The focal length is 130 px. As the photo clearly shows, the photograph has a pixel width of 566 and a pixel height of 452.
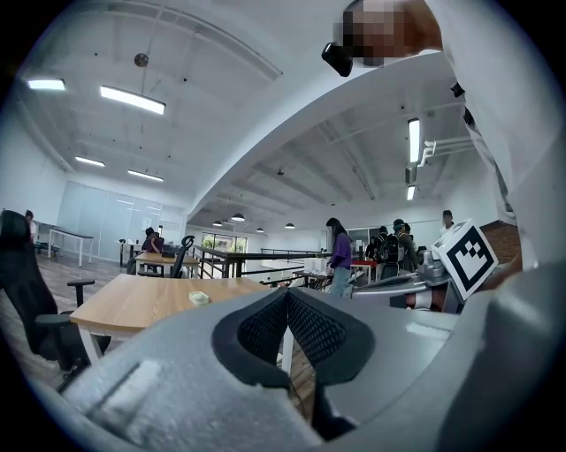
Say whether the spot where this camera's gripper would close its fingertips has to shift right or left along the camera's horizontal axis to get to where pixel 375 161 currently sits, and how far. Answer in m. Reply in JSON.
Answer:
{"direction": "right", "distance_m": 2.461}

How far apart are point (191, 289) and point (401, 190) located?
6401 mm

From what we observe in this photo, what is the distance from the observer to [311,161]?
3.611 metres

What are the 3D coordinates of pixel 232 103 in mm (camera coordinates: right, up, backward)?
(-981, 2247, -1894)

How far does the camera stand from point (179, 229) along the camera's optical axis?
4.595 meters

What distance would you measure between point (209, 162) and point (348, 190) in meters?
5.233

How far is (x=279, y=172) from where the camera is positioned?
3032 mm

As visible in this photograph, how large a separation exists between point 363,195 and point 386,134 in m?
3.438

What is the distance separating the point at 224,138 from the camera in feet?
9.151

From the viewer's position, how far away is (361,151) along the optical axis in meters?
2.814

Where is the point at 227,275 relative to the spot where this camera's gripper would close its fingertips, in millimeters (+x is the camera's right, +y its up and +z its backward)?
(-643, -529, -1257)

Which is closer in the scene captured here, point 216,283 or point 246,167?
point 216,283

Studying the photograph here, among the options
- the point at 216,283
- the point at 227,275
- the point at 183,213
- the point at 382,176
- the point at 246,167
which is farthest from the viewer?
the point at 183,213

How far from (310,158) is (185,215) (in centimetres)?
508.4

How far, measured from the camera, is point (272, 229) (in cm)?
746.3

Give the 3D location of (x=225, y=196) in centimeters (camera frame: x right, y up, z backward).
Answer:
(-280.7, 129.2, -591.2)

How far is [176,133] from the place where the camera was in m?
2.433

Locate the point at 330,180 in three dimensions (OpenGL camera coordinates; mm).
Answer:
(1598, 1528, -4446)

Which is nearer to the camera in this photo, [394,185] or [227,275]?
[227,275]

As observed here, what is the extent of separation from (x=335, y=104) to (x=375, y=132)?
230.3 centimetres

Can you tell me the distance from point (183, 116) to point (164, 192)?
3.382 meters

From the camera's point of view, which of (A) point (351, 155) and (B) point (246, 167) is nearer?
(B) point (246, 167)

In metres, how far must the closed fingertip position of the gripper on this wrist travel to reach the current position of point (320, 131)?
2.925

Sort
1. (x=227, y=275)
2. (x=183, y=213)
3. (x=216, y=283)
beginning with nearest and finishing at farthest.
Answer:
(x=216, y=283) < (x=227, y=275) < (x=183, y=213)

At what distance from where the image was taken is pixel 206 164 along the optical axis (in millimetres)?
3794

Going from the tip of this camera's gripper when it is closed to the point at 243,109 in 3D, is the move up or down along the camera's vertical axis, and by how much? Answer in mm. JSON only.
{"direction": "up", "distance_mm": 2246}

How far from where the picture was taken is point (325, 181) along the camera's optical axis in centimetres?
430.2
